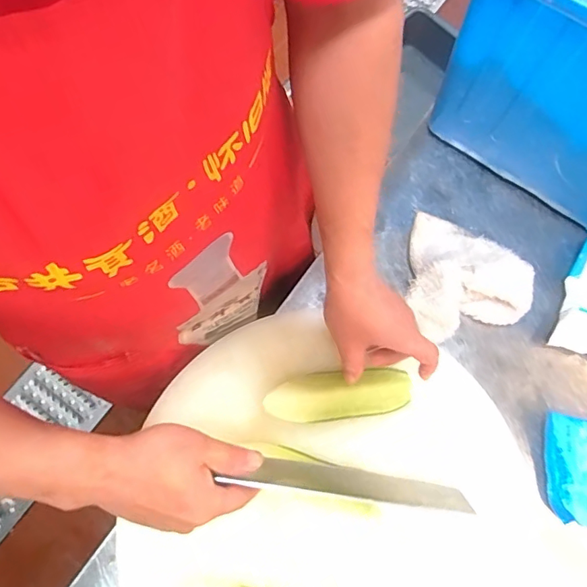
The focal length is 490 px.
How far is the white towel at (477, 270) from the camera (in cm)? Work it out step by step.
Edge pixels: (438, 217), (438, 345)
True size ≈ 15.3 cm
Size in pixels = 345 - 217 = 128 px
Depth = focal length * true size / size in pixels = 490 * 15.3 / 128 = 58.6 cm
